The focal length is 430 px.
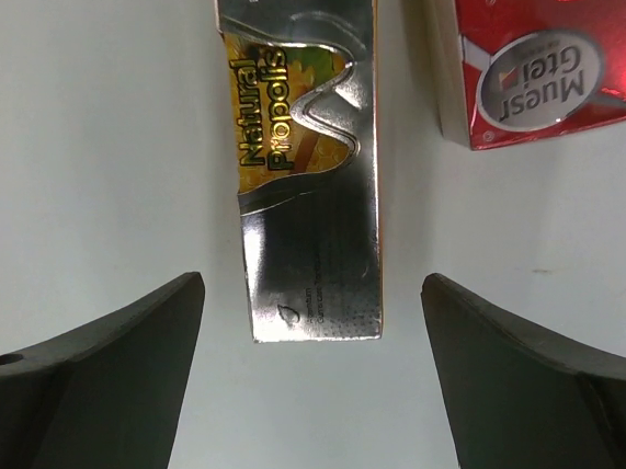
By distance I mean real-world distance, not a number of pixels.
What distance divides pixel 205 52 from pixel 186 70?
1.1 centimetres

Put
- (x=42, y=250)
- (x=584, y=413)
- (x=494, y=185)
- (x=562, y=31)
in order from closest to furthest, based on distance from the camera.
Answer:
(x=584, y=413) < (x=562, y=31) < (x=494, y=185) < (x=42, y=250)

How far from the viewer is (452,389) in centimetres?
11.9

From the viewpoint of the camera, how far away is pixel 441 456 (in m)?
0.21

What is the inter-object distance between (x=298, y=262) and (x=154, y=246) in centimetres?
8.1

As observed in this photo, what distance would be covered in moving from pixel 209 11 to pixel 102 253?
0.377ft

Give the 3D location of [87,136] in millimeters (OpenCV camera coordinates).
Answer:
(-95, -41, 180)

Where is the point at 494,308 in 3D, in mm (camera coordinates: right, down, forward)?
(46, 19, 108)

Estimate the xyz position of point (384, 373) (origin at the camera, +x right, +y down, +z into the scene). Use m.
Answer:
(0.034, 0.065, 0.202)

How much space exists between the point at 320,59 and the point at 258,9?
0.02 meters

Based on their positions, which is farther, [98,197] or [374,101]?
[98,197]

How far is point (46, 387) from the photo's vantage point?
0.07m

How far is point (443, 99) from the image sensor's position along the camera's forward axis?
0.15 m

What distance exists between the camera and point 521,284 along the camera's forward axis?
183mm

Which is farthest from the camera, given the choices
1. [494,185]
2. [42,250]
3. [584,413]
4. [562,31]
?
[42,250]

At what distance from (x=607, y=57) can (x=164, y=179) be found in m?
0.16

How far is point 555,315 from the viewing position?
186 millimetres

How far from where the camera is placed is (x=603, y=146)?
0.537ft

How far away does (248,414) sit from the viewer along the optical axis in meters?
0.22

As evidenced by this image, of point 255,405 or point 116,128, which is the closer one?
point 116,128

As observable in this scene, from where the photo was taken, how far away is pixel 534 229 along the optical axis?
0.577 ft

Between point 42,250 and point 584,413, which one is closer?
point 584,413

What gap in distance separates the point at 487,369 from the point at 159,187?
146mm
